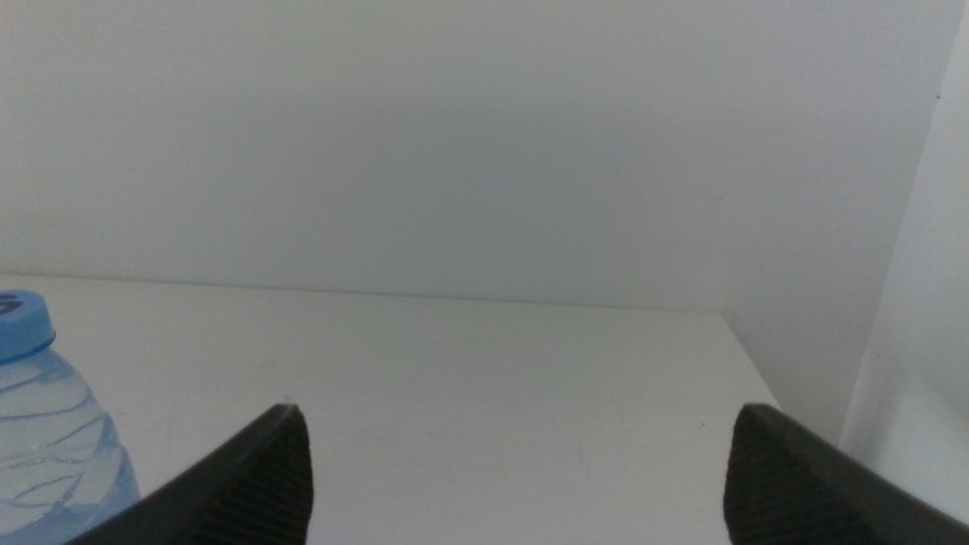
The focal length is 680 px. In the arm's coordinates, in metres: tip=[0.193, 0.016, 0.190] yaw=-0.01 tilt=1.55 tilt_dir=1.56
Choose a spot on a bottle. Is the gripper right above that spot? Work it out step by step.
Bottle: pixel (68, 485)
Going straight down, the gripper lands: below the image
Offset right in the image: about -0.139 m
Offset up in the image: about 0.089 m
Image right, in the arm's axes = (cos(yaw), sin(yaw)) = (cos(-0.01), sin(-0.01)) = (1.000, -0.010)
Image up, in the arm's axes = (-sin(yaw), cos(yaw)) = (0.010, 1.000)
Move = offset right * image right + offset up * image up = -0.139 * (1.000, -0.010) + 0.089 * (0.010, 1.000) = (-0.138, 0.090) m
Target = tip + move = (0.193, 0.016) + (-0.138, 0.090) = (0.055, 0.106) m
Length of the move = sqrt((-0.138)^2 + 0.090^2) = 0.165 m
Lined up (within 0.02 m)? 0.165 >= 0.02, so no
